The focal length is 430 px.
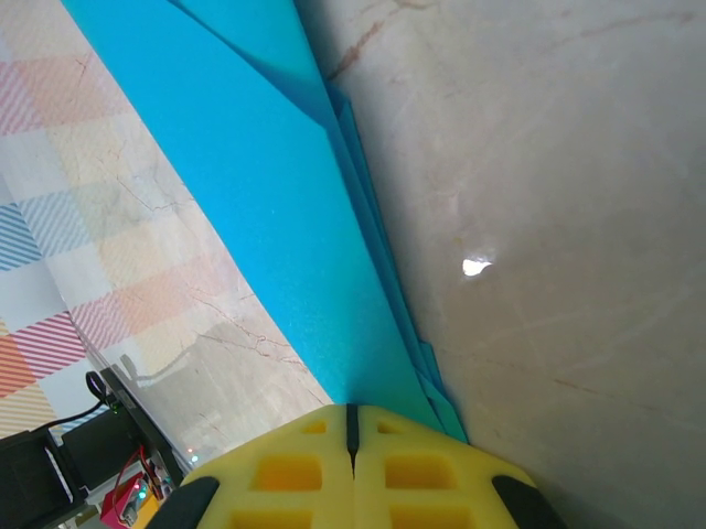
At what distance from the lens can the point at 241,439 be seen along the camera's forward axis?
18.3cm

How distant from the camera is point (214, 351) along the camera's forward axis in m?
0.16

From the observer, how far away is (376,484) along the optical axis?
2.41 inches

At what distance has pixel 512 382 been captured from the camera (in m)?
0.06

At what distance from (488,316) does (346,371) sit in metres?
0.04

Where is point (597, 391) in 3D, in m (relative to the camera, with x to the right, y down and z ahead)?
(0.030, 0.015, 0.051)

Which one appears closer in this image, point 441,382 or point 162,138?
point 441,382

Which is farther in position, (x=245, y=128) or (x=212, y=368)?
(x=212, y=368)

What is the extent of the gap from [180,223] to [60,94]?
0.333 ft

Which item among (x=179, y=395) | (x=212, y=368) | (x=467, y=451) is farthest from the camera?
(x=179, y=395)

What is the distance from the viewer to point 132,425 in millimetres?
427

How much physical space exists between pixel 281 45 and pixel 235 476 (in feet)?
0.20

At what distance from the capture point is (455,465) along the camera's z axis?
66 millimetres

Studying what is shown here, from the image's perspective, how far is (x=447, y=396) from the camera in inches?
2.82

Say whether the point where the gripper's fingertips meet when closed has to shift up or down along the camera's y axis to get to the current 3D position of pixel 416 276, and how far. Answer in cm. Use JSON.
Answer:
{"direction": "up", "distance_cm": 3.4}

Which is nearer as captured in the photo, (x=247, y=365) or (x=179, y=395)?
(x=247, y=365)

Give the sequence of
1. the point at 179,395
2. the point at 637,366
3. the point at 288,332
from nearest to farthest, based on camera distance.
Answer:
the point at 637,366, the point at 288,332, the point at 179,395

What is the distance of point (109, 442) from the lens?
41.5 centimetres

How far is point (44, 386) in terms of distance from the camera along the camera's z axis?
66.7cm

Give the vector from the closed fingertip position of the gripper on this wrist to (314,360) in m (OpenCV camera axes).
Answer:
(-0.009, -0.014, 0.003)

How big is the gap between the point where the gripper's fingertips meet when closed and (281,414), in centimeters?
4.8

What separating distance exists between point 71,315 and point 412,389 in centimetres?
70.0

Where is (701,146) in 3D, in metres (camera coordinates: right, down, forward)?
(0.029, -0.010, 0.035)

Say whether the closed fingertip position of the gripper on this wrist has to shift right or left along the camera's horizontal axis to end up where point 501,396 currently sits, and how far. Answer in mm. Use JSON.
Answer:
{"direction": "right", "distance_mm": 21}

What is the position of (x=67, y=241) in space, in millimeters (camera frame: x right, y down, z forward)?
(-222, -19, 340)

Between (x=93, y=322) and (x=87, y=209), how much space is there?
243 mm
